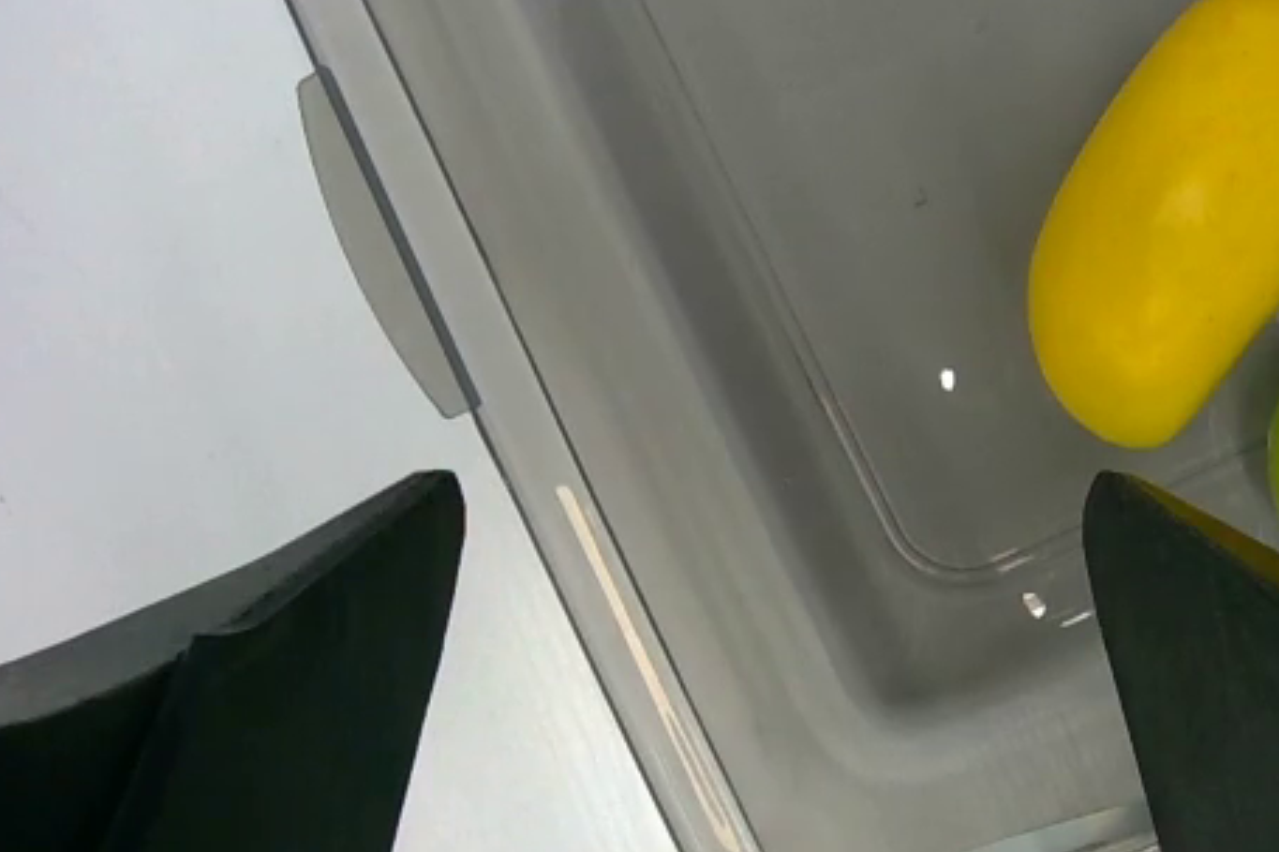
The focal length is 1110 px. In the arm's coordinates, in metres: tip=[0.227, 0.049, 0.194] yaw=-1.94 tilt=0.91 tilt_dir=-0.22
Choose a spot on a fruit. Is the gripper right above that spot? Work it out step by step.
Fruit: pixel (1210, 189)
Going straight down, the gripper lands at: (893, 437)
Offset right in the picture ≈ 0.080 m
Offset up in the picture ≈ 0.061 m
Picture right, in the arm's axes = (cos(yaw), sin(yaw)) = (cos(-1.94), sin(-1.94)) = (-0.361, -0.933)
Picture up, in the arm's axes = (-sin(yaw), cos(yaw)) = (0.933, -0.361)
Move = offset right × picture right + offset up × picture up = 0.080 × (-0.361, -0.933) + 0.061 × (0.933, -0.361) = (0.028, -0.097) m
New position = tip + move = (0.227, 0.049) + (0.028, -0.097) = (0.255, -0.048) m
Length of the move = √(0.028² + (-0.097)²) = 0.101 m
Lined up (within 0.02 m)? 0.101 ≥ 0.02, so no
